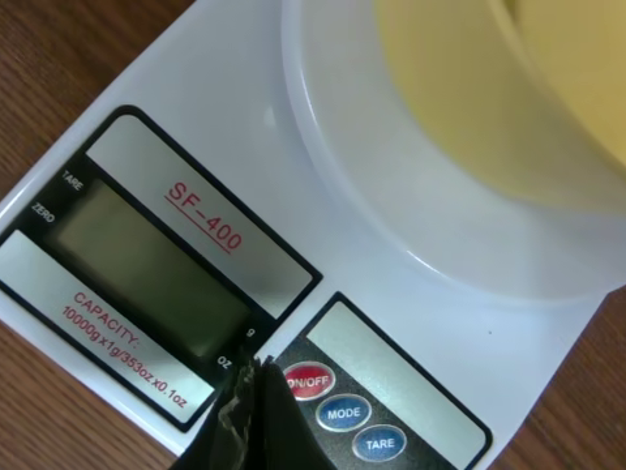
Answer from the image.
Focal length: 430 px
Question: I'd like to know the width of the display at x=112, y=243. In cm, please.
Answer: 2.0 centimeters

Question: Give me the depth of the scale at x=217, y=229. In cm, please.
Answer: 11.0 centimeters

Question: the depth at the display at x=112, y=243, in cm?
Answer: 10.7 centimeters

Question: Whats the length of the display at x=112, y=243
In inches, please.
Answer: 2.0 inches

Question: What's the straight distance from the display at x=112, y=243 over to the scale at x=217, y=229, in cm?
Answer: 2.7 centimeters

